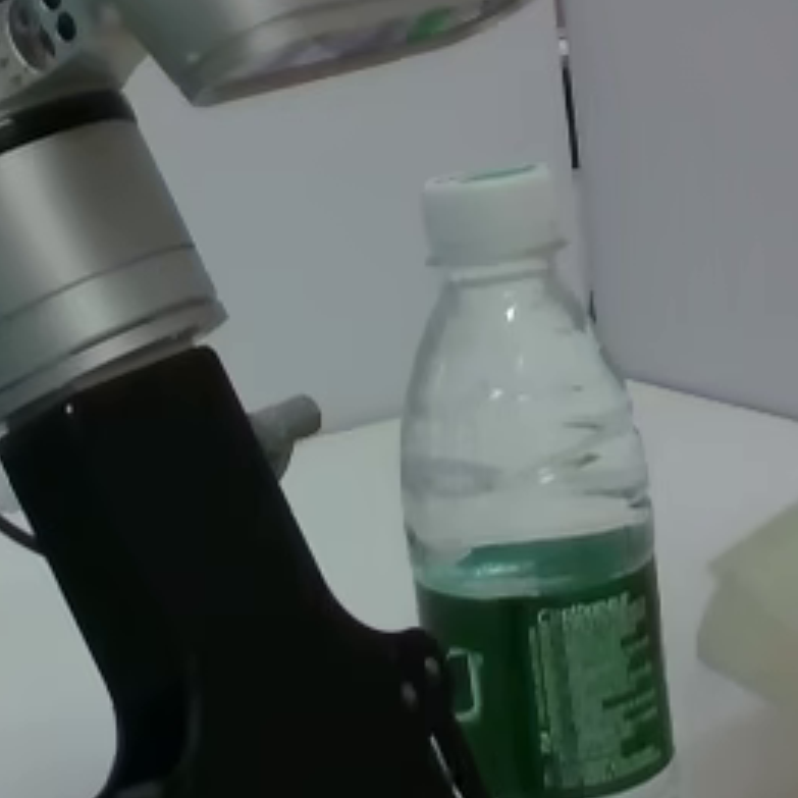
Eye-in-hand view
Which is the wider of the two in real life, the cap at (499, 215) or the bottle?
bottle
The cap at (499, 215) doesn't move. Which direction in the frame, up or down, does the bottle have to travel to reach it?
up
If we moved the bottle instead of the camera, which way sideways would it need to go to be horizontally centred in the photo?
left
